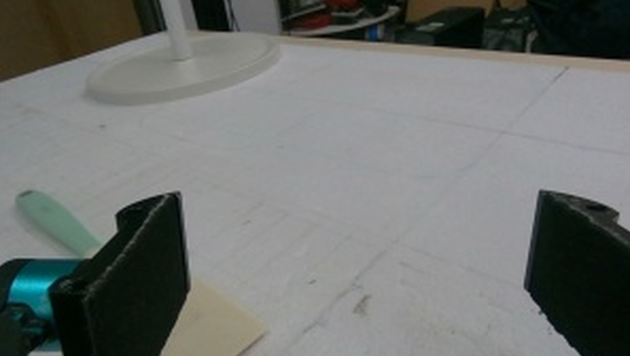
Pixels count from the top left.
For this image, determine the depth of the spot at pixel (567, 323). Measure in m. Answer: 0.091 m.
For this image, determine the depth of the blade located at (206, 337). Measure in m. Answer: 0.164 m.
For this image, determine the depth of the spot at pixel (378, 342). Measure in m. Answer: 0.151 m.
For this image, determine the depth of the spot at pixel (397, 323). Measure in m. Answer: 0.157 m.
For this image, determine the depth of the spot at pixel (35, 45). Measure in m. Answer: 1.793 m.
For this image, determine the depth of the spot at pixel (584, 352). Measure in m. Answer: 0.086 m.
